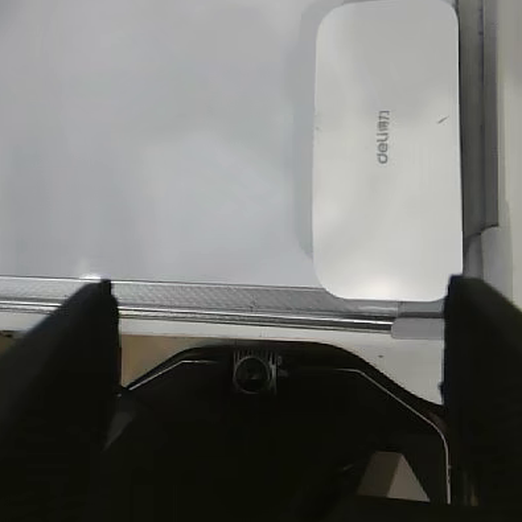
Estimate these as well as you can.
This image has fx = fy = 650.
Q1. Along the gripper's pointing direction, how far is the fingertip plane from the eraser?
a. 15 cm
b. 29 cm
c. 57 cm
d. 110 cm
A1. a. 15 cm

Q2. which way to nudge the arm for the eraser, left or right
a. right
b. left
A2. a. right

